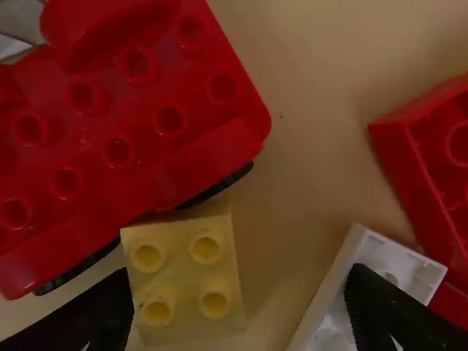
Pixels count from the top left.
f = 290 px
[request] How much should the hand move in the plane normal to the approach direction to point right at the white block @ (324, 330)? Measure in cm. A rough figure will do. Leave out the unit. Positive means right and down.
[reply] 3, 2
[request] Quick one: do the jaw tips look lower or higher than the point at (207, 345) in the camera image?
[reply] higher
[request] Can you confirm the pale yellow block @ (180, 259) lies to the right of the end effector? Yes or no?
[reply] no
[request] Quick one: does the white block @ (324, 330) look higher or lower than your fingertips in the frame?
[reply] lower
